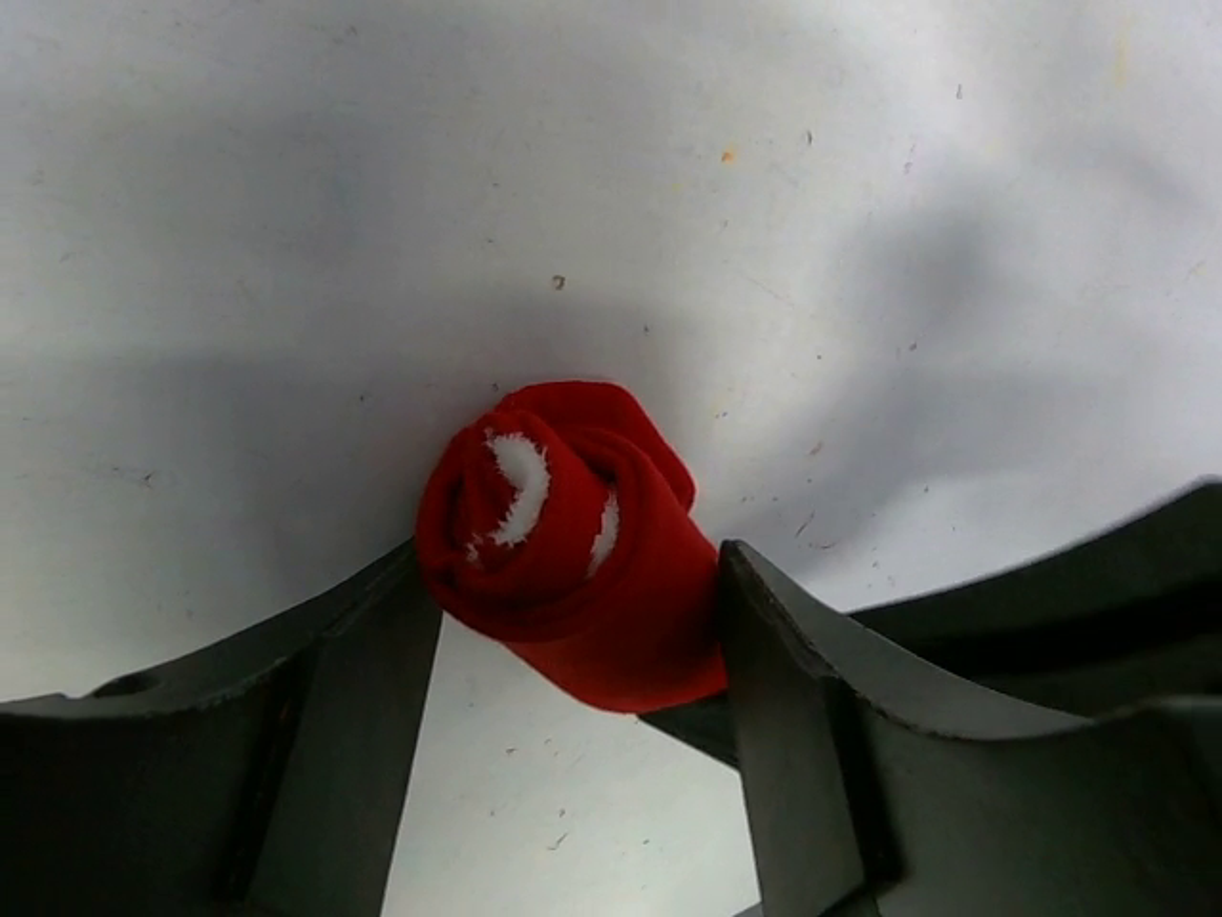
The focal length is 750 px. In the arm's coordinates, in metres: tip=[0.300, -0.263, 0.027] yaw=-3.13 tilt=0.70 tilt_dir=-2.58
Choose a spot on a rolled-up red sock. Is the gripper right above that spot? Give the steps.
Rolled-up red sock: pixel (558, 539)
Going straight down, the gripper lands at: (532, 509)
Gap right in the picture ≈ -0.016 m (measured in the arm's xy plane; from this camera angle, the point appears right of the landing spot)
Gap up in the picture ≈ 0.021 m (measured in the arm's xy plane; from this camera angle, the point appears below the landing spot)
Picture right, in the arm's axes = (cos(yaw), sin(yaw)) = (cos(-3.13), sin(-3.13)) = (-1.000, -0.012)
Picture up, in the arm's axes = (-sin(yaw), cos(yaw)) = (0.012, -1.000)
Move = gap right · picture right + gap up · picture up = -0.016 · (-1.000, -0.012) + 0.021 · (0.012, -1.000) = (0.016, -0.021) m
Target = tip + move = (0.300, -0.263) + (0.016, -0.021) = (0.316, -0.284) m
Length of the move = √(0.016² + (-0.021)²) = 0.026 m
Lined up (within 0.02 m)? 0.026 ≥ 0.02, so no
